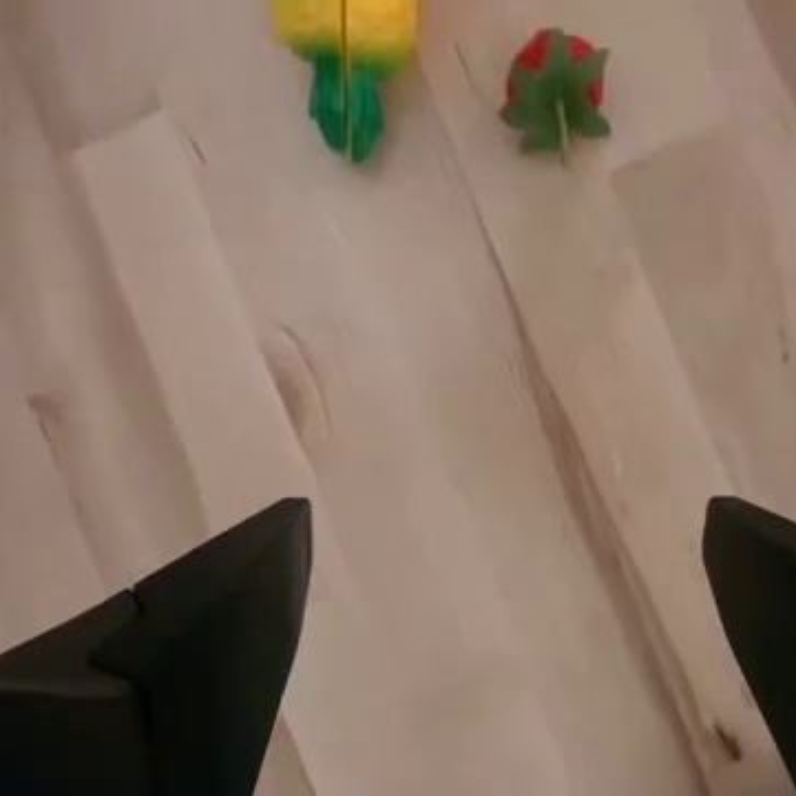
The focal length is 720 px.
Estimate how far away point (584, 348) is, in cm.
25.6
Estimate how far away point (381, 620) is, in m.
0.264
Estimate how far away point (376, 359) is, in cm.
26.1
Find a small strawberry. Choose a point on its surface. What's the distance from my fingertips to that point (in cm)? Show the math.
Where the fingertips would meet: at (522, 526), depth ≈ 10.9 cm
Small strawberry: at (551, 82), depth ≈ 22.5 cm
Ahead = object depth − fingertip depth = 22.5 − 10.9 = 11.6 cm
Right of the fingertips ≈ 2.1 cm
Down from the fingertips ≈ -11.9 cm
Distance = √(ahead² + right² + down²) = √(11.6² + 2.1² + (-11.9)²) = 16.8 cm
